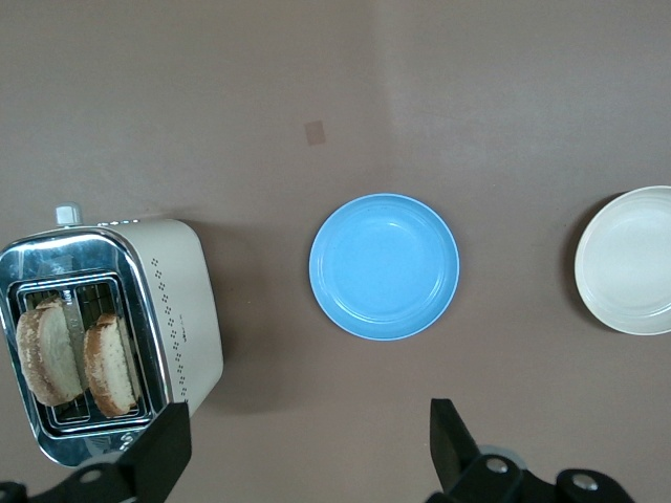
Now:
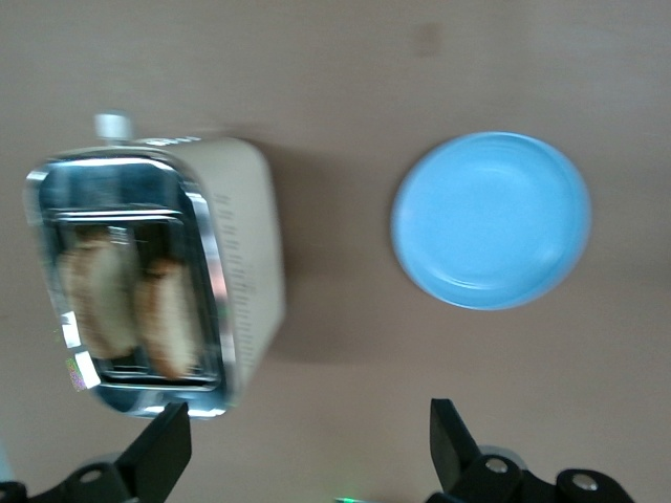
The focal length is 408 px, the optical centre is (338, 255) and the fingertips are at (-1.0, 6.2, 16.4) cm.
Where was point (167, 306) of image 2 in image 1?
[106, 349]
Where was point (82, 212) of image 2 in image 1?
[36, 282]
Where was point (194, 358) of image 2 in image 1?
[132, 399]
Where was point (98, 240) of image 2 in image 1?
[49, 302]
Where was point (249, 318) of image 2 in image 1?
[180, 360]
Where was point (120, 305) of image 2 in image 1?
[66, 357]
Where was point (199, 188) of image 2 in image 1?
[132, 252]
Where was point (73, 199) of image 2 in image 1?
[28, 272]
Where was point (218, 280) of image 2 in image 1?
[151, 327]
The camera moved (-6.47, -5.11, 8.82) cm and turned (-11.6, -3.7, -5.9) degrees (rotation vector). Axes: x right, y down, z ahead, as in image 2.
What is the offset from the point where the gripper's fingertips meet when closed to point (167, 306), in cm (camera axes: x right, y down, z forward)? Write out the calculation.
Same point in image 1: (106, 349)
Lens distortion: small
Corrected for the turn = (106, 349) rotated by (11.6, 3.7, 5.9) degrees = (140, 242)
Disparity in y = 242 − 306 = -64 px
Pixels from centre = 242 − 255 = -13 px
Depth = (focal length × move down − pixels from centre × move ahead) ÷ disparity = (408 × (-5.11) − (-13) × 8.82) ÷ (-64) = (-2084.88 − (-114.66)) ÷ (-64) = -1970.22 ÷ (-64) = 30.8 cm
Right of the camera ≈ -13.1 cm
Down from the camera ≈ 3.9 cm
From the fingertips = (right, down, depth) − fingertips = (-13.1, 3.9, 30.8) − (-1.0, 6.2, 16.4) = (-12.1, -2.3, 14.4) cm
Is that point where the fingertips would close? no
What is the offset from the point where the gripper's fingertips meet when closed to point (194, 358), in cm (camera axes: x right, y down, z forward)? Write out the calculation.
Same point in image 1: (132, 399)
Lens distortion: small
Corrected for the turn = (132, 399) rotated by (11.6, 3.7, 5.9) degrees = (163, 290)
Disparity in y = 290 − 358 = -68 px
Pixels from centre = 290 − 255 = 35 px
Depth = (focal length × move down − pixels from centre × move ahead) ÷ disparity = (408 × (-5.11) − 35 × 8.82) ÷ (-68) = (-2084.88 − 308.7) ÷ (-68) = -2393.58 ÷ (-68) = 35.2 cm
Right of the camera = (x − centre x) × depth ÷ focal length = (194 − 338) × 35.2 ÷ 408 = -12.4 cm
Down from the camera = (y − centre y) × depth ÷ focal length = (358 − 255) × 35.2 ÷ 408 = 8.9 cm
From the fingertips = (right, down, depth) − fingertips = (-12.4, 8.9, 35.2) − (-1.0, 6.2, 16.4) = (-11.4, 2.7, 18.8) cm
Is that point where the fingertips would close? no
